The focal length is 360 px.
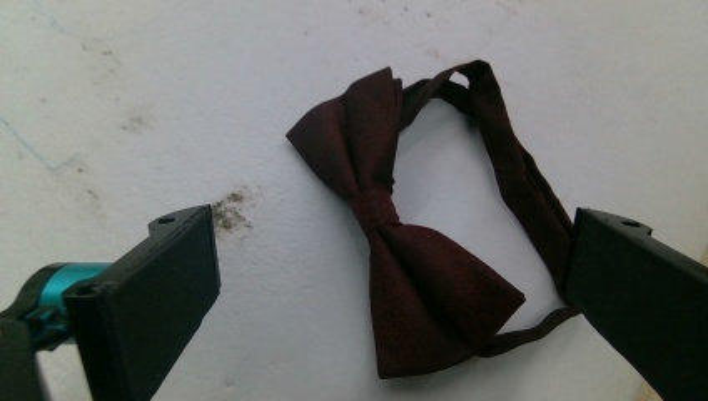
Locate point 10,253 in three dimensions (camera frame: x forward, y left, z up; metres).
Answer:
(0.157, 0.150, -0.023)

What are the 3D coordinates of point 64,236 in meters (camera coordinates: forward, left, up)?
(0.160, 0.129, -0.016)

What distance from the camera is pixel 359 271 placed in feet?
0.51

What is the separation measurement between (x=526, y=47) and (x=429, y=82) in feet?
0.24

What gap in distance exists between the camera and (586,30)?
0.22 m

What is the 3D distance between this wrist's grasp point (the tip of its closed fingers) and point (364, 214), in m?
0.03

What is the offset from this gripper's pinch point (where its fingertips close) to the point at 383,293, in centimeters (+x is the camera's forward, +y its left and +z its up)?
(0.8, 0.0, -2.4)

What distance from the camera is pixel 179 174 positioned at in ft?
0.57

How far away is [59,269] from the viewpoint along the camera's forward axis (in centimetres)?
7.6

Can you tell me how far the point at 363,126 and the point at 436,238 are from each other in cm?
6.0

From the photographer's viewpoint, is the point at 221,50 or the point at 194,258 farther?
the point at 221,50

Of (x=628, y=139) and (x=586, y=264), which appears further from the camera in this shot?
(x=628, y=139)

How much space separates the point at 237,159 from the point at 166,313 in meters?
0.12

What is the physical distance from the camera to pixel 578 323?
148 mm

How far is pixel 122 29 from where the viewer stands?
0.697ft

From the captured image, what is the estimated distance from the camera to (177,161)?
0.579 ft

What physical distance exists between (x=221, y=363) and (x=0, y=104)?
182 millimetres

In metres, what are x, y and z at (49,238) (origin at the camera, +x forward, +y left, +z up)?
(0.160, 0.136, -0.017)

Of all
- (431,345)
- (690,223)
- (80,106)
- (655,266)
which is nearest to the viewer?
(655,266)

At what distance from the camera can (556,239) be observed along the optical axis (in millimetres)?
158

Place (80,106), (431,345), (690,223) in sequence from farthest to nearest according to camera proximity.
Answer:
1. (80,106)
2. (690,223)
3. (431,345)

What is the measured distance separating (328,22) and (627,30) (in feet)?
0.59

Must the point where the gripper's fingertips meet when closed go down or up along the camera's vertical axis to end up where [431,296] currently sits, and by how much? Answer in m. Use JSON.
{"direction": "down", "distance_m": 0.023}

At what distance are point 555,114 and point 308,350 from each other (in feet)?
0.56

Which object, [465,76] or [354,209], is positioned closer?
[354,209]

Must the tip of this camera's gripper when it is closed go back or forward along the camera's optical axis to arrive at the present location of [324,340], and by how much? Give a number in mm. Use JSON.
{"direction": "forward", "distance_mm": 31}

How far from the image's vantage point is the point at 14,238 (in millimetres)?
160
